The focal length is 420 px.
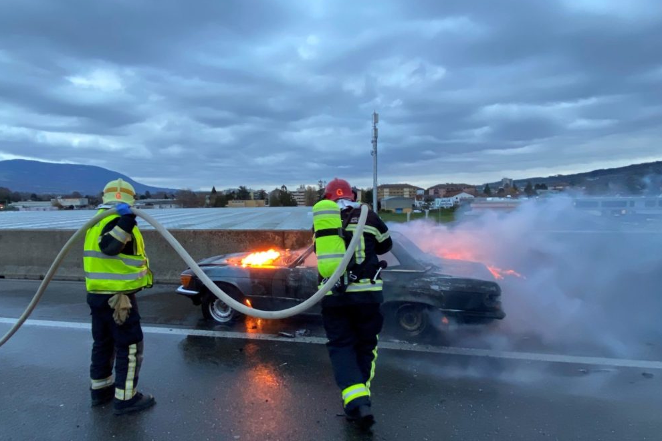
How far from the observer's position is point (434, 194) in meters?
33.4

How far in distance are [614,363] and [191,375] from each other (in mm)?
4150

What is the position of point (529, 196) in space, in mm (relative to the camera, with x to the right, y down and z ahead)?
(6015, -719, 12781)

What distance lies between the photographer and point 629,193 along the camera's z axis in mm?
12591

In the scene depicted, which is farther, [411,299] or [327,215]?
[411,299]

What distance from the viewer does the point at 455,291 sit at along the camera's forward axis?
4703 millimetres

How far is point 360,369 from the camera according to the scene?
3.37 metres

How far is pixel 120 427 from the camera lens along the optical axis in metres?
3.07

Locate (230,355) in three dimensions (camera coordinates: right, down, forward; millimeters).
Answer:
(-1066, 1427, 4455)

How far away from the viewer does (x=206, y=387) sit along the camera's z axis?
371 cm

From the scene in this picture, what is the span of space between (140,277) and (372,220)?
1.98 meters

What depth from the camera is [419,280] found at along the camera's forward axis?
4.79 meters

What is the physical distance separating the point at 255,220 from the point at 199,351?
2307 cm

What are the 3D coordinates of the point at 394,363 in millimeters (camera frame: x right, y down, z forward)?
(636, 1440, 4281)

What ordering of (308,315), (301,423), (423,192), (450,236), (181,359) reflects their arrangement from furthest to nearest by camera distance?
(423,192)
(450,236)
(308,315)
(181,359)
(301,423)

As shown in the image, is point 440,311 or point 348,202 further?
point 440,311

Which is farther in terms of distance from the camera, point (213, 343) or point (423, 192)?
point (423, 192)

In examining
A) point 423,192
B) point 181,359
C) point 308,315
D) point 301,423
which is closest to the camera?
point 301,423

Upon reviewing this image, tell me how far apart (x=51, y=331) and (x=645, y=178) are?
14.9 m

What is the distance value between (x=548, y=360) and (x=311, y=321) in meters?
2.73

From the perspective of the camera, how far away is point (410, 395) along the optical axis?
3.58m

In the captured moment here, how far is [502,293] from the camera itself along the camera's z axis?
5.78 meters

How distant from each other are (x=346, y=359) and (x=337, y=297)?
0.47m
